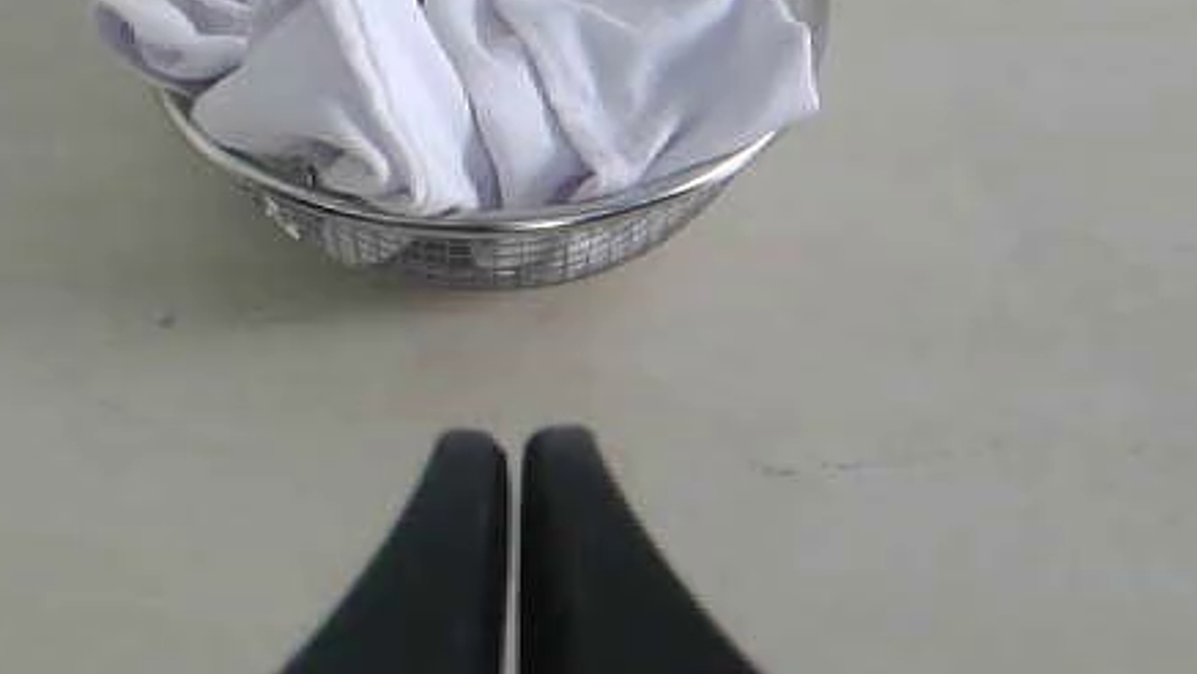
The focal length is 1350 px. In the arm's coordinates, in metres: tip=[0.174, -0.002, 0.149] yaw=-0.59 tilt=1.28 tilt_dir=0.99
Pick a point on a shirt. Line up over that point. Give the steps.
Shirt: pixel (538, 28)
Spot straight below the gripper: below the image
Gap right in the image ≈ 0.002 m
Gap up in the image ≈ 0.222 m
Image right, in the arm's axes = (cos(yaw), sin(yaw)) = (cos(-0.59), sin(-0.59)) = (0.831, -0.556)
Image up, in the arm's axes = (-sin(yaw), cos(yaw)) = (0.556, 0.831)
Move = gap right × image right + gap up × image up = 0.002 × (0.831, -0.556) + 0.222 × (0.556, 0.831) = (0.125, 0.183) m
Target = tip + move = (0.174, -0.002) + (0.125, 0.183) = (0.299, 0.181) m
Distance to move = √(0.125² + 0.183²) = 0.222 m
Lined up to begin with (within 0.02 m)? 0.222 ≥ 0.02, so no
